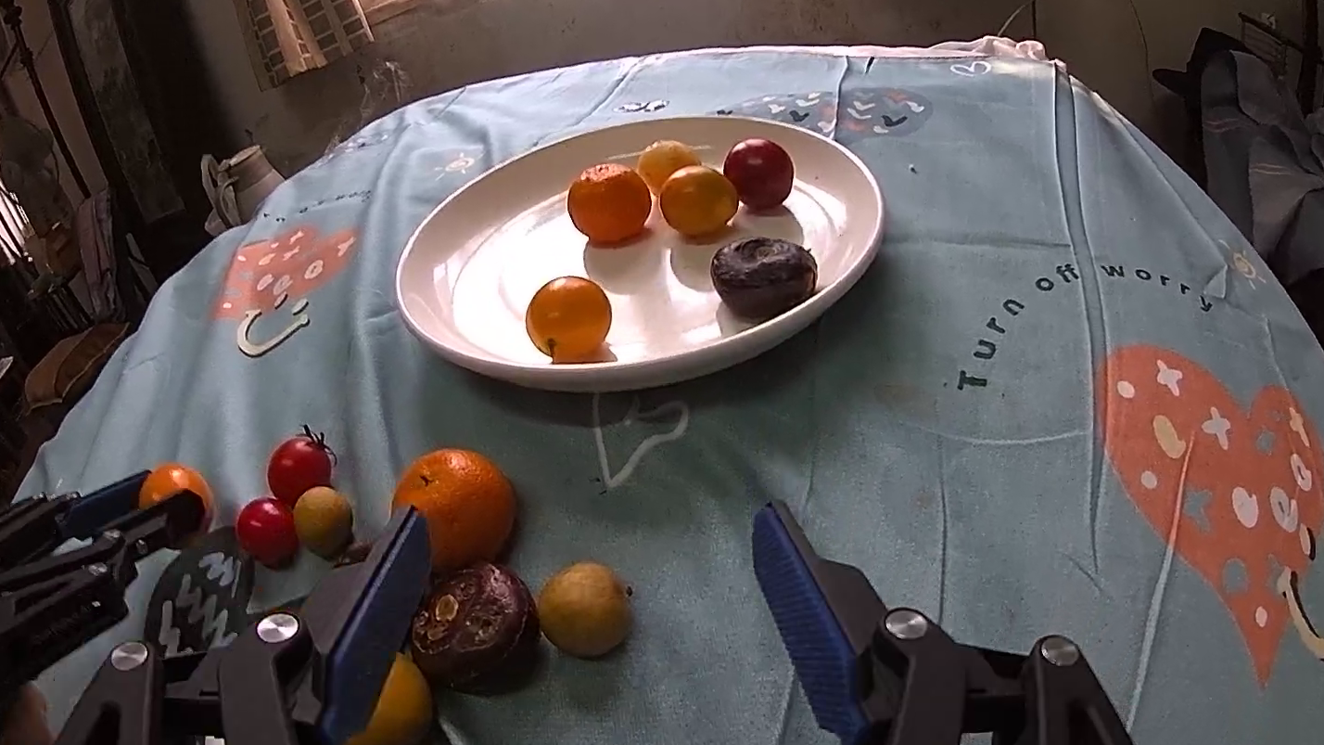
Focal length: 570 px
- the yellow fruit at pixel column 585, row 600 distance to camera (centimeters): 15.0
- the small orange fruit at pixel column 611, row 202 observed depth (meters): 0.295
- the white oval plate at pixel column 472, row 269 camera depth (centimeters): 32.1
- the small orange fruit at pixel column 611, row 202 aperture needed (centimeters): 4.5
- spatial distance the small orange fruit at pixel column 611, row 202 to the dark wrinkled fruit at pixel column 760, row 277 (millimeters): 107
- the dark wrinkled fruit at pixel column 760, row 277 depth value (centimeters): 22.2
